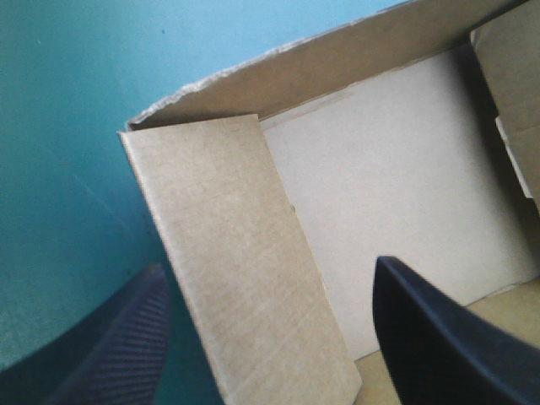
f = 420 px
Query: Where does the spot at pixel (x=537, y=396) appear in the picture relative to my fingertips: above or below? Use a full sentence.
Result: In the picture, the spot at pixel (x=537, y=396) is below the fingertips.
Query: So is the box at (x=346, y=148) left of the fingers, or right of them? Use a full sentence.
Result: To center on the box, the arm must translate right.
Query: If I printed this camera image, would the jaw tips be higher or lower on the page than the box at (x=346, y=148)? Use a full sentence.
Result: The jaw tips are lower in the camera image.
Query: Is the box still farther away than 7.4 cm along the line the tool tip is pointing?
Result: yes
